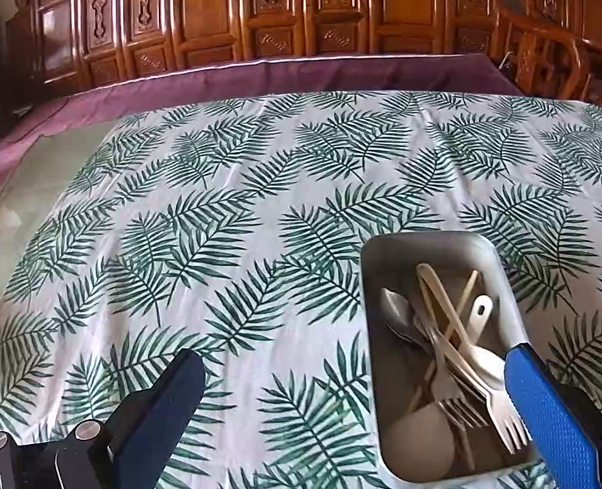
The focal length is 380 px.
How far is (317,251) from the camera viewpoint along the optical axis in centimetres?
39.1

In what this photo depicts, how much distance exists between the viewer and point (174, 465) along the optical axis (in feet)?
0.814

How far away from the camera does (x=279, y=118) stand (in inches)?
23.95

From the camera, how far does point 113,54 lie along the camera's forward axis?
47.88 inches

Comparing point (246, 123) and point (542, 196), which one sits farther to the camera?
point (246, 123)

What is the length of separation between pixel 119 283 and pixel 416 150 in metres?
0.430

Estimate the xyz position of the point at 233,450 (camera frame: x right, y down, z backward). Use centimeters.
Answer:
(-5.7, 15.8, -25.6)

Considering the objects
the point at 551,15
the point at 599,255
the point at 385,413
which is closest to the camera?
the point at 385,413

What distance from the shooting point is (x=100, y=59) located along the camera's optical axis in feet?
4.031

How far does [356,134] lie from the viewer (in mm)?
552

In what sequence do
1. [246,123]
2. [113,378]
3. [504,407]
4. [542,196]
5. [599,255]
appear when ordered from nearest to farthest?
[504,407] → [113,378] → [599,255] → [542,196] → [246,123]

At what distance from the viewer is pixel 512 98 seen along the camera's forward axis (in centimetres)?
62.1

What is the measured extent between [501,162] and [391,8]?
3.008 feet

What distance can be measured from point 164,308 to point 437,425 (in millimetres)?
274

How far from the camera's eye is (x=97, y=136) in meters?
0.666

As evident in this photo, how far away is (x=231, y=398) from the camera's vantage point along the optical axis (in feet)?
0.943

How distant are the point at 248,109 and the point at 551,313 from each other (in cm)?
57.6

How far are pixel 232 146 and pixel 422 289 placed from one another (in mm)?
369

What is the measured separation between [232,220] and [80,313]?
212 millimetres

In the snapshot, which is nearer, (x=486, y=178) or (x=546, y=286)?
(x=546, y=286)

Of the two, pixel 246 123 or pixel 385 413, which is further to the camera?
pixel 246 123

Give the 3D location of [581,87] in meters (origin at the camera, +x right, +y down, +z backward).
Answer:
(0.655, -0.385, -0.652)

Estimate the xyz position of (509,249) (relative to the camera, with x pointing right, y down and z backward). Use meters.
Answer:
(0.226, 0.006, -0.364)
